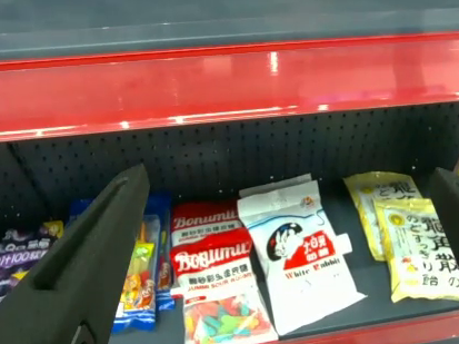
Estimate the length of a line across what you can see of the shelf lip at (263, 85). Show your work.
True size ~ 3.9 cm
Opposite edges: (261, 43), (266, 117)
Size in the image = sqrt((266 - 261)**2 + (117 - 43)**2) = 74 px
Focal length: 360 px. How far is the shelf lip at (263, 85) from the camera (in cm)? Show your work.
Distance from the camera = focal length * true size / size in the image = 360 * 3.9 / 74 = 19.0 cm
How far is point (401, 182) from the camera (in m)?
0.697
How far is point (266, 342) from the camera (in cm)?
50.6
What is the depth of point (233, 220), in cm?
62.6
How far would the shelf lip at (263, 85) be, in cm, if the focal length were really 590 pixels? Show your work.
Distance from the camera = focal length * true size / size in the image = 590 * 3.9 / 74 = 31.1 cm
